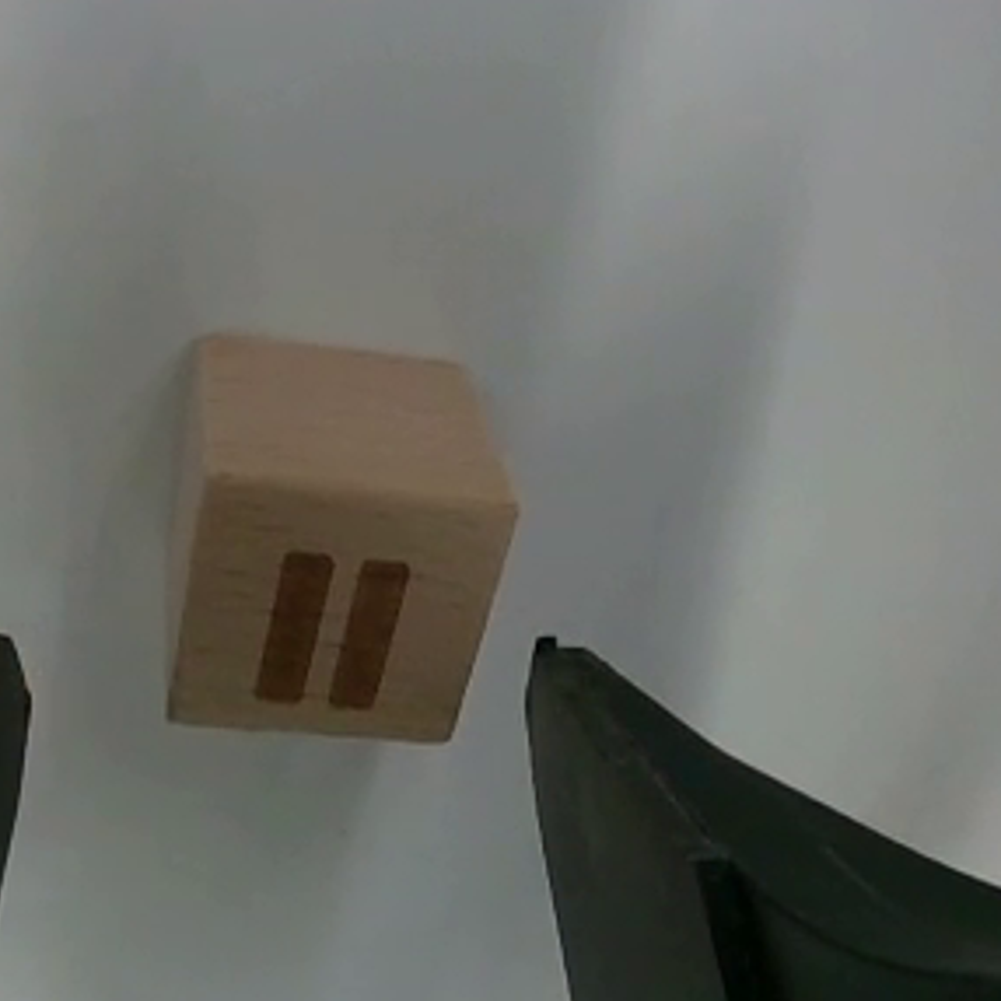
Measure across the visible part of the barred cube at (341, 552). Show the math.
Physical span ~ 4.0 cm
Opposite edges: (327, 733), (357, 352)
Span in pixels = sqrt((357 - 327)**2 + (733 - 352)**2) = 382 px
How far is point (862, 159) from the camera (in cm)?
14.2
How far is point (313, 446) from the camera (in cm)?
13.0
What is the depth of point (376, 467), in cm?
12.8
